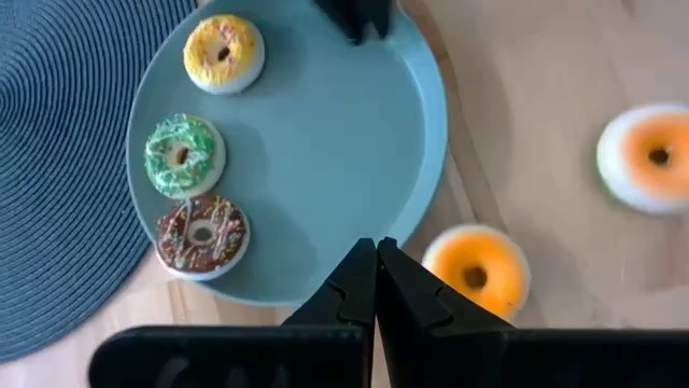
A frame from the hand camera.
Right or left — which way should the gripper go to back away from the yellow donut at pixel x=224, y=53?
Right.

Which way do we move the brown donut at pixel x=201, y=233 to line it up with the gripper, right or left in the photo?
Right.

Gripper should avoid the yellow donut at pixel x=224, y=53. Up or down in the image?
Down.

